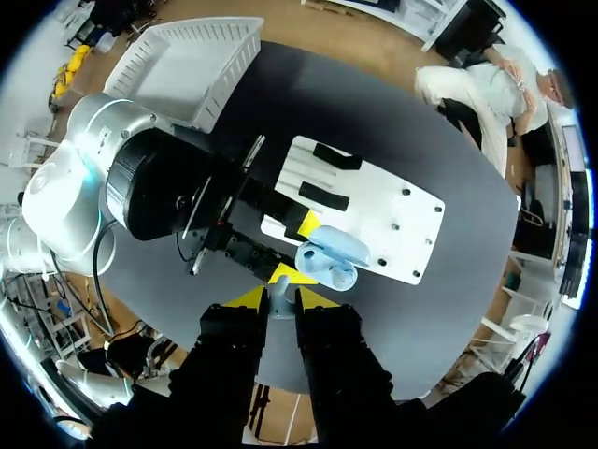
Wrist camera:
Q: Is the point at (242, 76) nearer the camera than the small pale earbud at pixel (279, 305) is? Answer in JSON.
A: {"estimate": false}
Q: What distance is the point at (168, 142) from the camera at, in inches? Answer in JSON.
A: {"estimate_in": 3.4}
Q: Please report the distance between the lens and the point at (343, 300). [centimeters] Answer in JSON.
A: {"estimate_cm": 30.1}
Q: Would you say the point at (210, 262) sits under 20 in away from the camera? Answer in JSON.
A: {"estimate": true}
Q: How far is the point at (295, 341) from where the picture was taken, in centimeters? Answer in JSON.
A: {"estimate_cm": 31.0}
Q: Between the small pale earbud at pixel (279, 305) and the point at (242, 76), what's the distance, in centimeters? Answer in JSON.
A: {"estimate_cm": 37.1}
